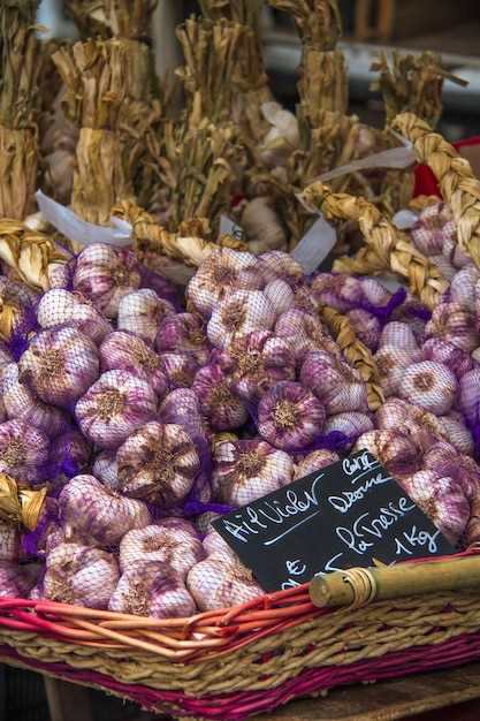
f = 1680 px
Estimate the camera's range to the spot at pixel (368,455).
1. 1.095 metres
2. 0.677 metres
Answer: 1
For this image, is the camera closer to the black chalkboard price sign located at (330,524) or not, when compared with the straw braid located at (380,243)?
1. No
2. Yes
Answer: 2
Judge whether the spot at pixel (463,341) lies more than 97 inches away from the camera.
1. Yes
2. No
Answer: 2
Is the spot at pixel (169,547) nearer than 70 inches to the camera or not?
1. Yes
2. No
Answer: 1
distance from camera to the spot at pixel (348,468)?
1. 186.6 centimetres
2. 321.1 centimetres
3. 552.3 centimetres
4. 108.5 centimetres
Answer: 4
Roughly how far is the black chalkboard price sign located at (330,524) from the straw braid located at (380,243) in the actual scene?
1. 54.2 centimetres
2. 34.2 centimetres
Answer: 2
